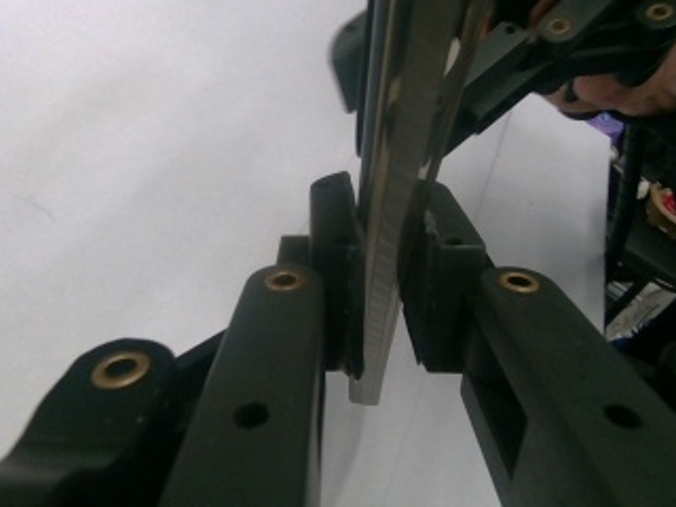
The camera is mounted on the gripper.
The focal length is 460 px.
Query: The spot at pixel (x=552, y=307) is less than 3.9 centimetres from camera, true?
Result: no
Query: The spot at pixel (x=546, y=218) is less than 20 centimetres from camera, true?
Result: no
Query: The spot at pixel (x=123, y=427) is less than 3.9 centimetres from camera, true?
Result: no
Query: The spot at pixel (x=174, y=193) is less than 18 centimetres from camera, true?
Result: no
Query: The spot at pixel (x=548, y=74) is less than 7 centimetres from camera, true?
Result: no
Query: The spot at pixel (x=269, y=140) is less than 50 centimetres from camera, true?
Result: yes
